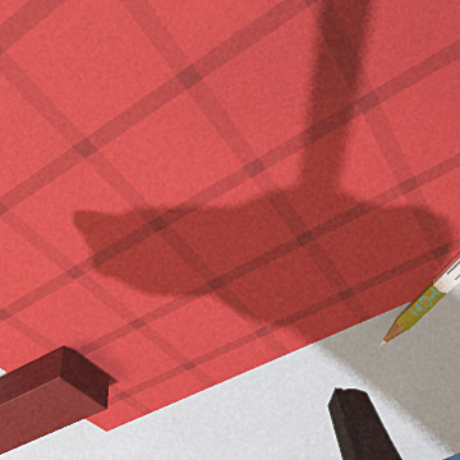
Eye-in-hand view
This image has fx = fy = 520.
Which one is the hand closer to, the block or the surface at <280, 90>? surface at <280, 90>
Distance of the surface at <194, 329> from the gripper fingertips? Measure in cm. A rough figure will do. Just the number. 12
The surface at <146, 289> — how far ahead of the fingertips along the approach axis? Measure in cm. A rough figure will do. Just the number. 9
